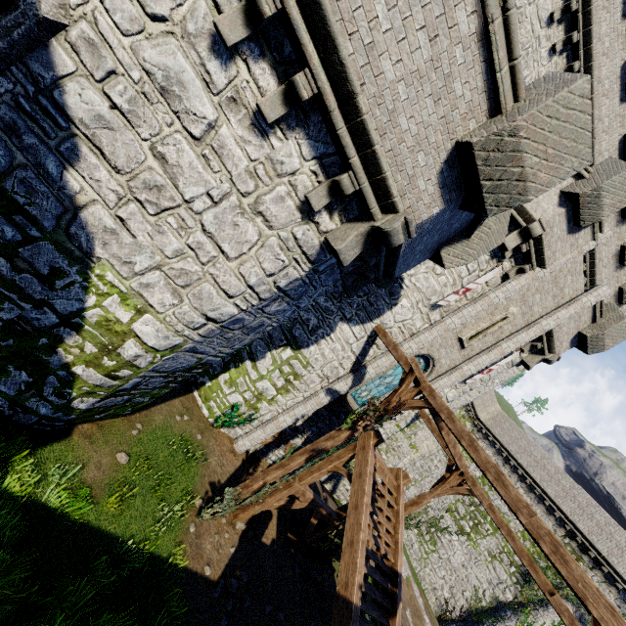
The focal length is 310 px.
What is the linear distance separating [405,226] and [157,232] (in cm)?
423

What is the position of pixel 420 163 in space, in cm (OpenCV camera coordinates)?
(179, -250, 524)

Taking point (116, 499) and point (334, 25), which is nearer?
point (334, 25)

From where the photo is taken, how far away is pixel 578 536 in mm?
24953

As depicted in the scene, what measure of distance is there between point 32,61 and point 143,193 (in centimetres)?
186

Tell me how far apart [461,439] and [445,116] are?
6.87 metres

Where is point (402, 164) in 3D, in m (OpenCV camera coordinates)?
(1.48, -2.45, 5.18)

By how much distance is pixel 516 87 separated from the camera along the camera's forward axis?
498cm

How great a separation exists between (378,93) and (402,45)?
0.64 metres

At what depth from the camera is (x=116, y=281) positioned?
5457mm

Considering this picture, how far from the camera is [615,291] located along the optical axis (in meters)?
18.9

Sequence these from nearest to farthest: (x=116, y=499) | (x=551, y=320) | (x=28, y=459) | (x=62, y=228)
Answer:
(x=62, y=228)
(x=28, y=459)
(x=116, y=499)
(x=551, y=320)

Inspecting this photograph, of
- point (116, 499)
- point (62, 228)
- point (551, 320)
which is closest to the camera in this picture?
point (62, 228)

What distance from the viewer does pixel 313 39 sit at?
4.23 metres

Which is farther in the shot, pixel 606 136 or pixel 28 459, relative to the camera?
pixel 606 136

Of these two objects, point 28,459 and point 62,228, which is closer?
point 62,228

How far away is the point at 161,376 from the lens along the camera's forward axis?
7.46m

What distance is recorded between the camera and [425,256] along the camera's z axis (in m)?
8.40

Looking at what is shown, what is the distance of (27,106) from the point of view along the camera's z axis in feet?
13.7

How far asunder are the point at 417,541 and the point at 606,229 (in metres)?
31.1

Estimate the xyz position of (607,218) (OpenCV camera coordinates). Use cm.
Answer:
(1522, -487, 1616)

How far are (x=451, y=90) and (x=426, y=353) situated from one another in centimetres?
1033

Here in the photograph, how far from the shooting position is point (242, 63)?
176 inches
